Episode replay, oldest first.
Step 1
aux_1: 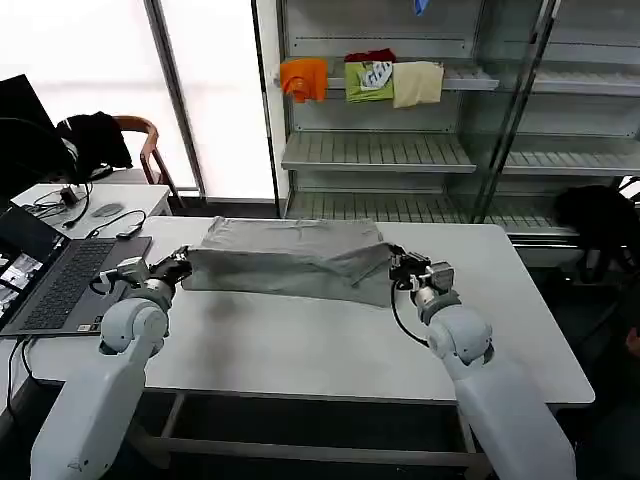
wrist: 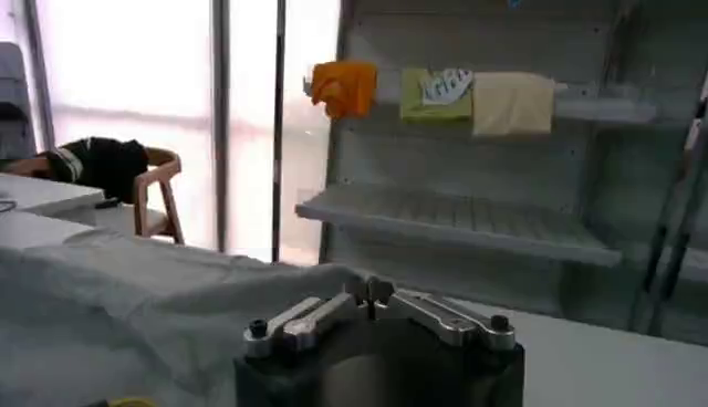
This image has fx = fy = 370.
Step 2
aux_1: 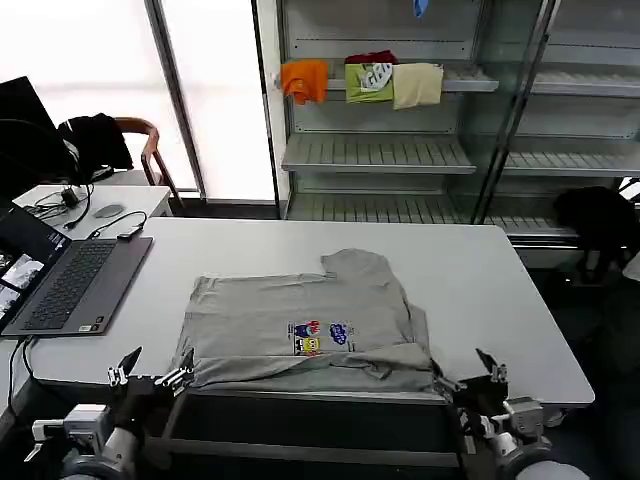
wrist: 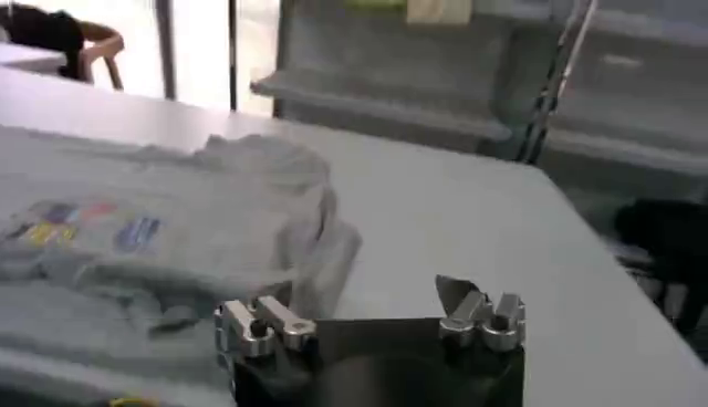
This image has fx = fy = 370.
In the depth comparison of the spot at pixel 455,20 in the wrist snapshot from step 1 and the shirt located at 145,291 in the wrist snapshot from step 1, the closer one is the shirt located at 145,291 in the wrist snapshot from step 1.
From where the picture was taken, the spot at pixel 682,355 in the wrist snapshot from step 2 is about 325 mm away.
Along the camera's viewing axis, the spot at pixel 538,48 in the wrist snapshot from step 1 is 1212 mm out.
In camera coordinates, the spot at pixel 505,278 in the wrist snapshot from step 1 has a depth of 1370 mm.
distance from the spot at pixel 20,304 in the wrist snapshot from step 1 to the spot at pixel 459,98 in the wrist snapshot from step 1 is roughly 927 mm
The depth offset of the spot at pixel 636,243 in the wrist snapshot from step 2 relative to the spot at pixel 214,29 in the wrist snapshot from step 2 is -456 mm.
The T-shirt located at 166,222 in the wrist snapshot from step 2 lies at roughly 370 mm from the camera.
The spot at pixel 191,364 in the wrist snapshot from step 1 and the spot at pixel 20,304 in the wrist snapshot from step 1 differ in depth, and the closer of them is the spot at pixel 191,364 in the wrist snapshot from step 1.
